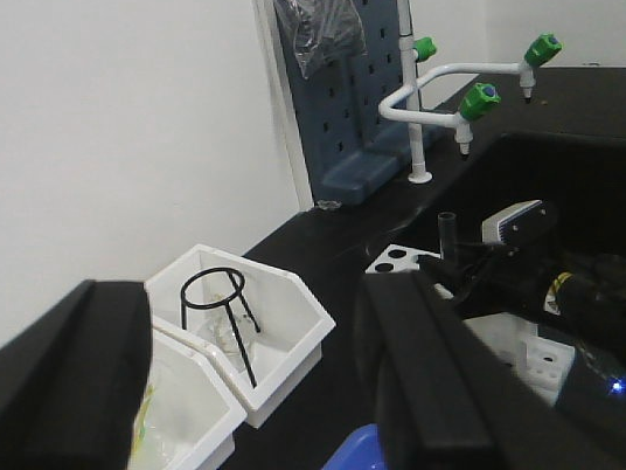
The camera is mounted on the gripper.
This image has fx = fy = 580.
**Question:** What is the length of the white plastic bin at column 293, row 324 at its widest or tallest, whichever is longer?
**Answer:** It's about 9.1 inches long.

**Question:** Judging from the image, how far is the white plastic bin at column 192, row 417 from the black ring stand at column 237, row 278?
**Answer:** Just about 7.3 inches.

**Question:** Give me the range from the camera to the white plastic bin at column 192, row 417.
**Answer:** About 25.3 inches.

